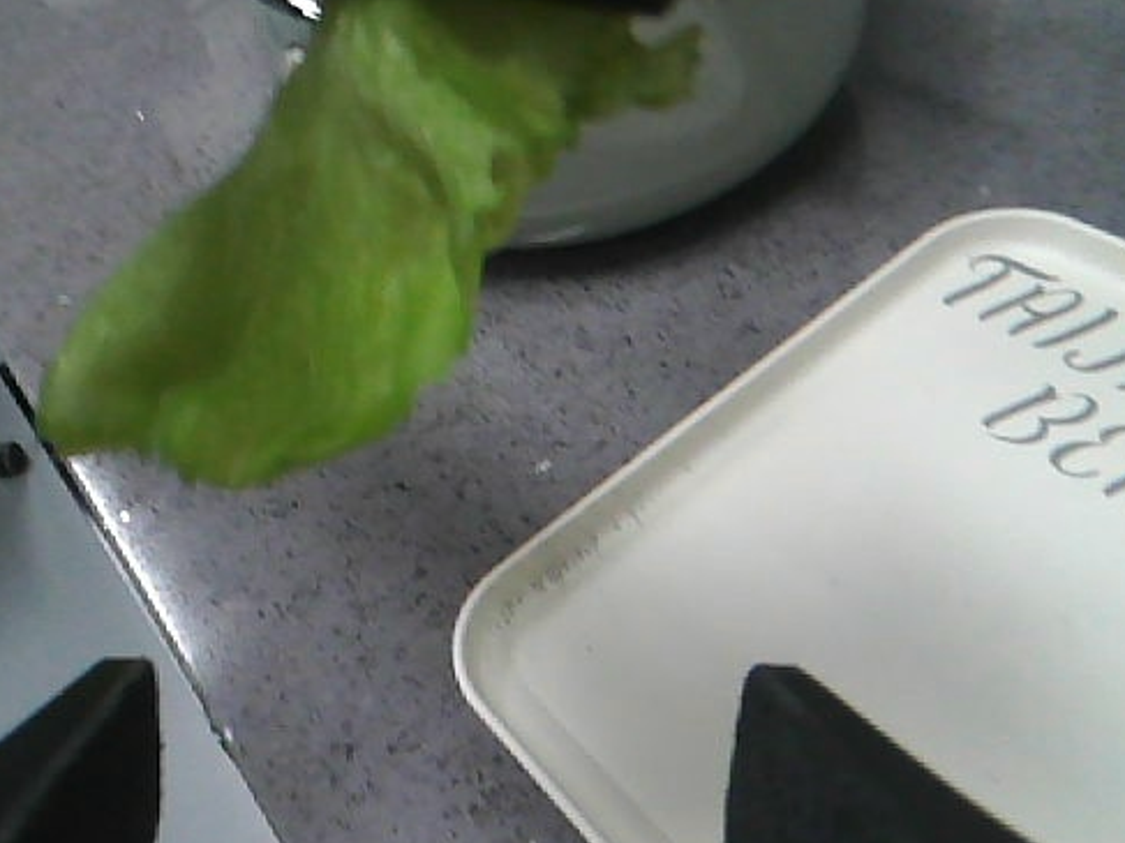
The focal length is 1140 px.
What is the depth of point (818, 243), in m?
0.450
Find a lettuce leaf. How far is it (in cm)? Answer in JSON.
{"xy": [273, 329], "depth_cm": 16.7}
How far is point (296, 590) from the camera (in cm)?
39.3
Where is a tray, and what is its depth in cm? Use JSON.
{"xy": [929, 509], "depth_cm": 35.5}
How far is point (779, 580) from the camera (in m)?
0.349
